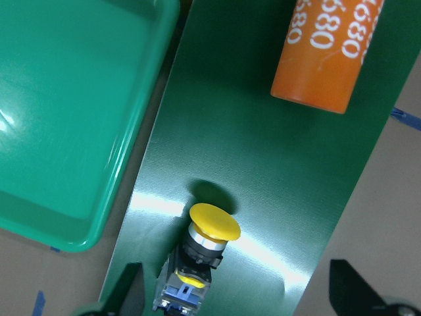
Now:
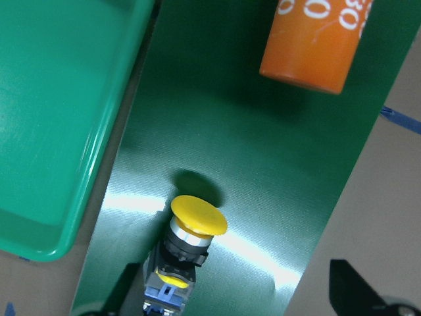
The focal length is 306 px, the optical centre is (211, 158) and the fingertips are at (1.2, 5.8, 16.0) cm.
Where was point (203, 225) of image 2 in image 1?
[219, 231]
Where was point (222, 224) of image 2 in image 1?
[236, 230]
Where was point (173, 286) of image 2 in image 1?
[191, 286]
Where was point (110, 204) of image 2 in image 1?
[134, 211]
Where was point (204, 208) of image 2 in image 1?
[219, 216]
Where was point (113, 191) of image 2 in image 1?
[138, 197]
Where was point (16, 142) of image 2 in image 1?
[50, 142]
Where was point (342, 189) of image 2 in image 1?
[348, 199]
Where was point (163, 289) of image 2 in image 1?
[182, 288]
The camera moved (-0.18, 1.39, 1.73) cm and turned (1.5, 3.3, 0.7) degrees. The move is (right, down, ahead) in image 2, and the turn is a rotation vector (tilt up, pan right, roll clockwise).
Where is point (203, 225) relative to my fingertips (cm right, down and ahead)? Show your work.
Match in image 1: (219, 231)
Lens distortion: small
Corrected for the turn = (219, 231) rotated by (-1.5, -3.3, -0.7) degrees = (202, 240)
Parallax in y = 240 - 225 = 15 px
Pixels from centre = 240 - 158 = 82 px
Depth = (focal length * move down - pixels from centre * move ahead) / parallax = (306 * 1.39 - 82 * 1.73) / 15 = (425.34 - 141.86) / 15 = 283.48 / 15 = 18.9 cm
Right of the camera = (x - centre x) * depth / focal length = (203 - 211) * 18.9 / 306 = -0.5 cm
Down from the camera = (y - centre y) * depth / focal length = (225 - 158) * 18.9 / 306 = 4.1 cm
From the fingertips = (right, down, depth) - fingertips = (-0.5, 4.1, 18.9) - (1.2, 5.8, 16.0) = (-1.7, -1.7, 2.9) cm
Is that point where the fingertips would close? no
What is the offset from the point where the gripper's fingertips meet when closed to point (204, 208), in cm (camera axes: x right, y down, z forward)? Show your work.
Match in image 1: (219, 216)
Lens distortion: small
Corrected for the turn = (219, 216) rotated by (-1.5, -3.3, -0.7) degrees = (202, 224)
Parallax in y = 224 - 208 = 16 px
Pixels from centre = 224 - 158 = 66 px
Depth = (focal length * move down - pixels from centre * move ahead) / parallax = (306 * 1.39 - 66 * 1.73) / 16 = (425.34 - 114.18) / 16 = 311.16 / 16 = 19.4 cm
Right of the camera = (x - centre x) * depth / focal length = (204 - 211) * 19.4 / 306 = -0.4 cm
Down from the camera = (y - centre y) * depth / focal length = (208 - 158) * 19.4 / 306 = 3.2 cm
From the fingertips = (right, down, depth) - fingertips = (-0.4, 3.2, 19.4) - (1.2, 5.8, 16.0) = (-1.6, -2.6, 3.4) cm
Is that point where the fingertips would close? no
